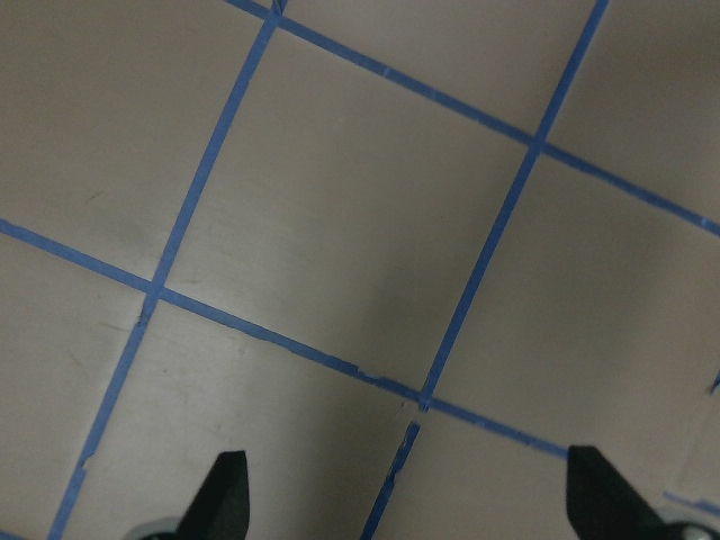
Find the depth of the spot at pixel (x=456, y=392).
Estimated at 44.7cm.
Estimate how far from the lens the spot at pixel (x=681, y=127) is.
It's about 44.8cm away.
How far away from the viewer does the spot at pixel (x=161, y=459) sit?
Estimated at 43.1cm.
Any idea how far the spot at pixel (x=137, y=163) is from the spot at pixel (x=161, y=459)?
Roughly 24.2cm in a straight line.
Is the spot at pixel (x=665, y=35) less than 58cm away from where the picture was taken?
yes
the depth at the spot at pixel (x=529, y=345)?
Around 45.0cm.
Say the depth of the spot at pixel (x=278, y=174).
The camera is 42.3cm from the spot at pixel (x=278, y=174).
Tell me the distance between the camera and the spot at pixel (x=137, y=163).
Approximately 41.4cm.
